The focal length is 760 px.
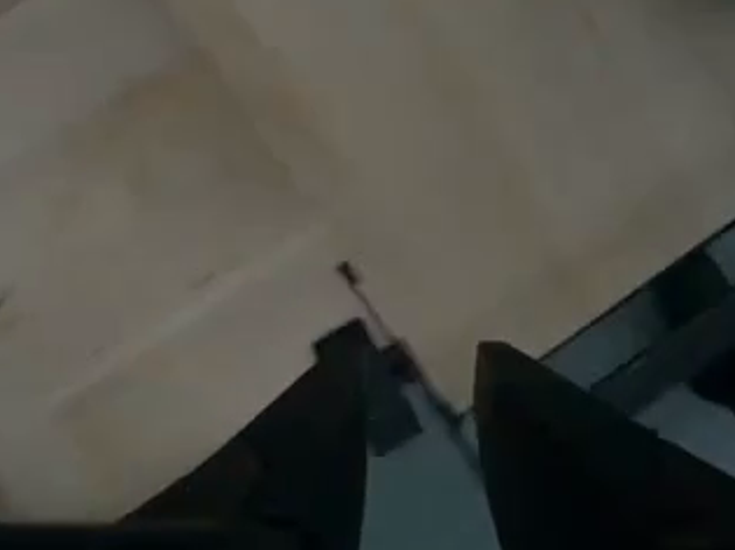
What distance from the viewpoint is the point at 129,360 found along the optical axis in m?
0.325

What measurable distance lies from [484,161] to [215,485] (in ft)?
0.434

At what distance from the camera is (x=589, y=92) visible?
0.182 meters

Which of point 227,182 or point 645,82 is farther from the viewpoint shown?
point 227,182

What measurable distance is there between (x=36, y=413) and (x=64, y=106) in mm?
132

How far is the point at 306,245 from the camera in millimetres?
328

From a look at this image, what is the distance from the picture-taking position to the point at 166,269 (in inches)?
12.56

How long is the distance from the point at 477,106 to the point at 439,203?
25 millimetres

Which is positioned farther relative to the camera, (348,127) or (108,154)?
(108,154)

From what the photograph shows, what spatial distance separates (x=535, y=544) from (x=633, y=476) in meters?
0.020

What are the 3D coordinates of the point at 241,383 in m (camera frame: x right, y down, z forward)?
(-0.056, 0.048, 0.338)

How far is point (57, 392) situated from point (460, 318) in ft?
0.685

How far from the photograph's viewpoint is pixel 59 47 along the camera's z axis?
0.290 m

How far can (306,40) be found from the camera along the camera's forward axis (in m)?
0.168

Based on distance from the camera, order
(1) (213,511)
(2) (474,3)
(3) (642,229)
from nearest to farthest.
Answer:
(1) (213,511) < (2) (474,3) < (3) (642,229)

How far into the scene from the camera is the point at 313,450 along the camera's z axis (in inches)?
2.79

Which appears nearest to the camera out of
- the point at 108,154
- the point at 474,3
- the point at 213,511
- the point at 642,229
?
the point at 213,511

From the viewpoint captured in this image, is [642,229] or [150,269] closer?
[642,229]

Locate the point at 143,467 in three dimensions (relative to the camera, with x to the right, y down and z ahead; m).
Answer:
(-0.100, 0.086, 0.339)

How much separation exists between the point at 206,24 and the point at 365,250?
2.50 inches

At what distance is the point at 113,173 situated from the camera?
1.001 feet

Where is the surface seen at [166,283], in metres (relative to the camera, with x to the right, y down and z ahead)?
(-0.085, 0.003, 0.320)

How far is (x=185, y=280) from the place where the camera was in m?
0.322
